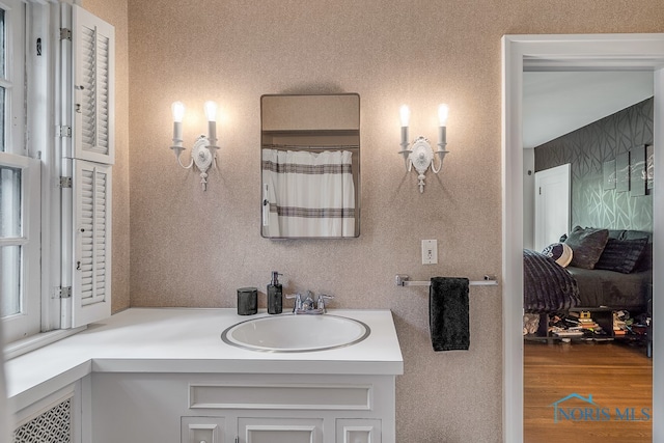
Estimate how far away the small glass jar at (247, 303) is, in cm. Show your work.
Endpoints: (247, 287), (247, 315)
Real size ≈ 12.7 cm
Size in the image = 315 - 287 = 28 px
Focal length ≈ 410 px
Depth = focal length * real size / size in the image = 410 * 12.7 / 28 = 186.0 cm
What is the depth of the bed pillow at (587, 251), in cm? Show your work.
Endpoints: (564, 241), (607, 241)
Real size ≈ 22.3 cm
Size in the image = 607 - 564 = 43 px
Depth = focal length * real size / size in the image = 410 * 22.3 / 43 = 212.6 cm
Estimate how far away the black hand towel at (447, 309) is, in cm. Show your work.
Endpoints: (448, 276), (449, 351)
Real size ≈ 32.5 cm
Size in the image = sqrt((449 - 448)^2 + (351 - 276)^2) = 75 px
Depth = focal length * real size / size in the image = 410 * 32.5 / 75 = 177.7 cm
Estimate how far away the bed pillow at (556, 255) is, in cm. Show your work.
Endpoints: (546, 246), (571, 262)
Real size ≈ 15.0 cm
Size in the image = sqrt((571 - 546)^2 + (262 - 246)^2) = 30 px
Depth = focal length * real size / size in the image = 410 * 15.0 / 30 = 205.0 cm
